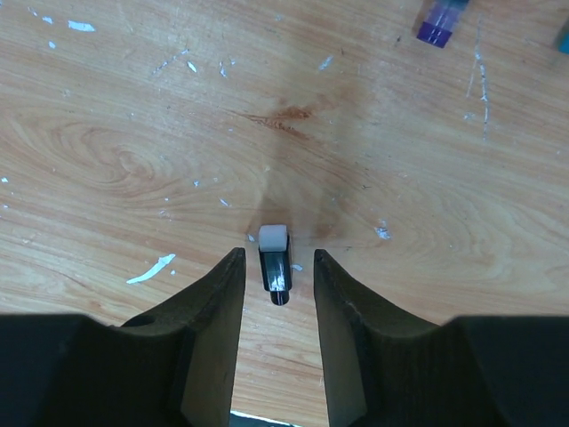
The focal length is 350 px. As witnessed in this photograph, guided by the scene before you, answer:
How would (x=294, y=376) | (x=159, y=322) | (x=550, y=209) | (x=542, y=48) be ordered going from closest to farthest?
(x=159, y=322), (x=542, y=48), (x=550, y=209), (x=294, y=376)

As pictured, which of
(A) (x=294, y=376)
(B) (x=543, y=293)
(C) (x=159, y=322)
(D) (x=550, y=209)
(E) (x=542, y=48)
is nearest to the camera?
(C) (x=159, y=322)

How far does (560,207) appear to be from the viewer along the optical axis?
5.51 inches

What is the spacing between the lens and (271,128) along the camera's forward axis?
12.9cm

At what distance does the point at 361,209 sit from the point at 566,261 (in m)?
0.098

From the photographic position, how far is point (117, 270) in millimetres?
171

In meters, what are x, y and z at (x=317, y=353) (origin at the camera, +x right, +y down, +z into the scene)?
(0.020, 0.081, 0.197)

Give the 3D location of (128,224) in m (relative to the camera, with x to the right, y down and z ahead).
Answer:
(-0.070, 0.006, 0.156)

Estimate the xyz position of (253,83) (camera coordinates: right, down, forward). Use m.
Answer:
(-0.010, -0.045, 0.121)

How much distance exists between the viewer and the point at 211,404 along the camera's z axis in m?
0.076

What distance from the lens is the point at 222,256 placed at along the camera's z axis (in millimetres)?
163

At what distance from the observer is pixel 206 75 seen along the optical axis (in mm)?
120

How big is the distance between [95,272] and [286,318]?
0.329 feet

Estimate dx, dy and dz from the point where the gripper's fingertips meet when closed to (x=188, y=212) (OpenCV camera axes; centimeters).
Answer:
(-3.5, -1.9, 0.2)

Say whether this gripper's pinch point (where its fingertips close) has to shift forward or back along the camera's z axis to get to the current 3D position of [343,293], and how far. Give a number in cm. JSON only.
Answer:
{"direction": "back", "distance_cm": 5.4}

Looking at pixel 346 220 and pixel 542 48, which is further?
pixel 346 220

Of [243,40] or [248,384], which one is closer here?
[243,40]

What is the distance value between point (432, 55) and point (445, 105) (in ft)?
0.060

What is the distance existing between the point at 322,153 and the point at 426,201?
1.90 inches

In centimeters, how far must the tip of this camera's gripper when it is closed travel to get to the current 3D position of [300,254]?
1.8

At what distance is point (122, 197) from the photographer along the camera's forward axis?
149 mm

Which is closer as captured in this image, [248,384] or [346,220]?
[346,220]

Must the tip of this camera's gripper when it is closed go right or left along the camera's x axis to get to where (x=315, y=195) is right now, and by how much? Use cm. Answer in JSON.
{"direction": "right", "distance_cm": 2.0}

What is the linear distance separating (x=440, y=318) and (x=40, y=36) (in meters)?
0.209

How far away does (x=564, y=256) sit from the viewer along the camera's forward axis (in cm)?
15.3

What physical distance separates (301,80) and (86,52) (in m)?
0.075

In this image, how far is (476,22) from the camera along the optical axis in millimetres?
107
